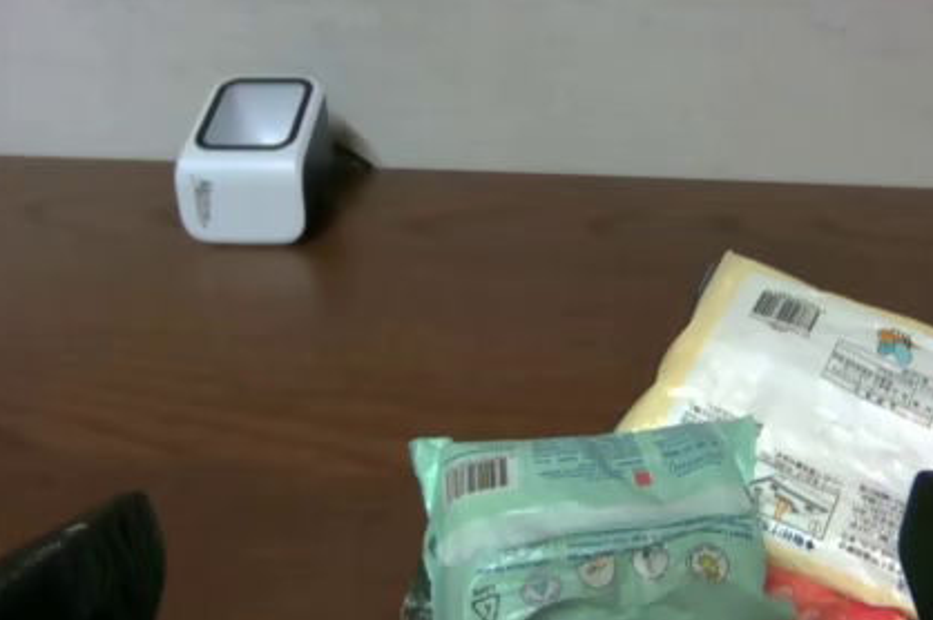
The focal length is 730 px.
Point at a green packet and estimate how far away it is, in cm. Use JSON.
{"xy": [592, 545], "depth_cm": 22.7}
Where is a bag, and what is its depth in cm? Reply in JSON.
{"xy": [927, 424], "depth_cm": 26.6}
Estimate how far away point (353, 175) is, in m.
0.62
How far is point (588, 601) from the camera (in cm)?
22.3
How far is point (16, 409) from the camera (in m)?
0.37
